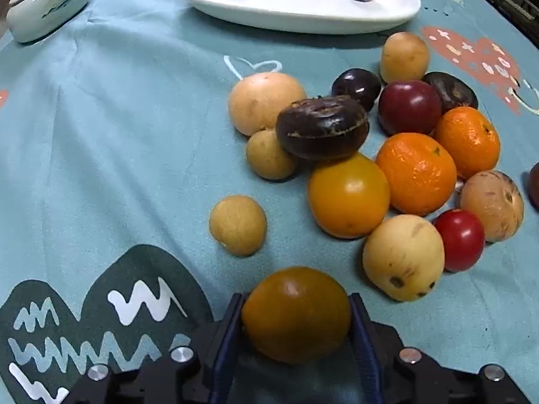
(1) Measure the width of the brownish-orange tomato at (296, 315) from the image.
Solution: Approx. 1.6 inches
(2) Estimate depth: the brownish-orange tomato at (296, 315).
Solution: Approx. 3.7 inches
